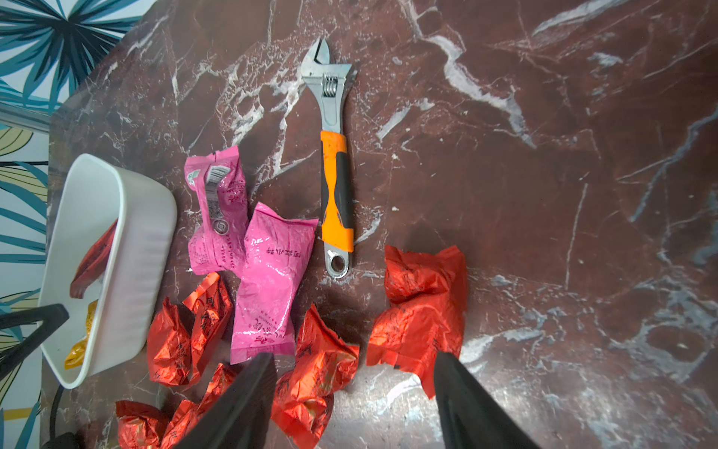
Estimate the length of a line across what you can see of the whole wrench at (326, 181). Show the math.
True span ≈ 19.7 cm
Opposite edges: (325, 40), (328, 273)
Apparent span = √((328 - 325)² + (273 - 40)²) = 233 px
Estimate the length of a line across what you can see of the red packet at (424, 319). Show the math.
True span ≈ 4.8 cm
Opposite edges: (385, 312), (464, 326)
Apparent span = √((464 - 385)² + (326 - 312)²) = 80 px
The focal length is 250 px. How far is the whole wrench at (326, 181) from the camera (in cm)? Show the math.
Depth = focal length × true span / apparent span = 250 × 19.7 / 233 = 21.1 cm
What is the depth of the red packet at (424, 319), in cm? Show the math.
Depth = focal length × true span / apparent span = 250 × 4.8 / 80 = 15.0 cm
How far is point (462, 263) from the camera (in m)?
0.164
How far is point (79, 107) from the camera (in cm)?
50.5
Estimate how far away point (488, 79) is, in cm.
18.0
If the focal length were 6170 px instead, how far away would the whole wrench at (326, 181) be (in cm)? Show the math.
Depth = focal length × true span / apparent span = 6170 × 19.7 / 233 = 521.7 cm
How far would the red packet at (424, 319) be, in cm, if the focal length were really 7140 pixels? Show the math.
Depth = focal length × true span / apparent span = 7140 × 4.8 / 80 = 428.4 cm
